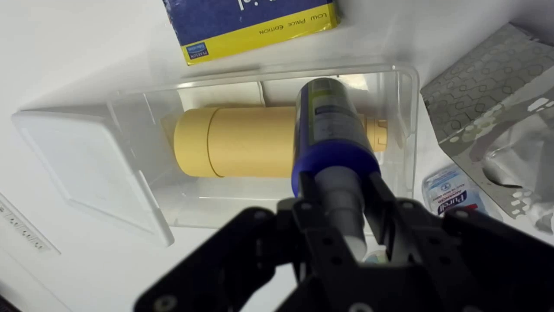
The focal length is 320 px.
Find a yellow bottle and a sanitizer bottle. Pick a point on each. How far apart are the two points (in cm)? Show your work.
Yellow bottle: at (251, 141), depth ≈ 37.4 cm
Sanitizer bottle: at (449, 190), depth ≈ 38.2 cm
Offset across the image ≈ 24.5 cm
Depth offset = 38.2 − 37.4 = 0.8 cm
Total distance = √(offset across the image² + depth offset²) = √(24.5² + 0.8²) = 24.5 cm
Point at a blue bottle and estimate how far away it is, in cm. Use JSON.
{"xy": [335, 121], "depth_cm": 19.2}
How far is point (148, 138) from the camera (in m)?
0.41
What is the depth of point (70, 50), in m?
0.47
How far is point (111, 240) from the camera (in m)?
0.69
